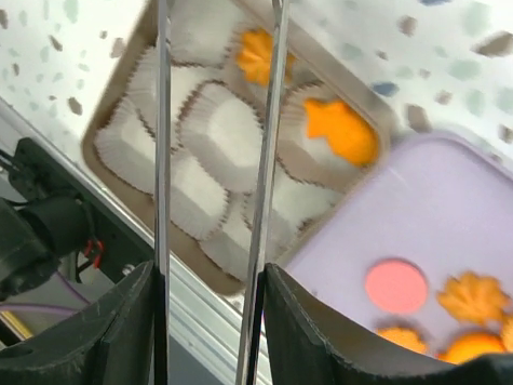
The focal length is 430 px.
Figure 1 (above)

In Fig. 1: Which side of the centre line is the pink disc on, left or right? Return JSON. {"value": "right"}
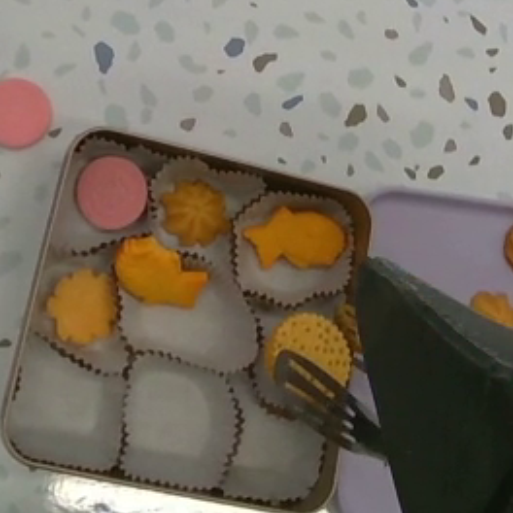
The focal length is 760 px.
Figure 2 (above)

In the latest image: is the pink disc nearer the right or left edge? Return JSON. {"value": "left"}
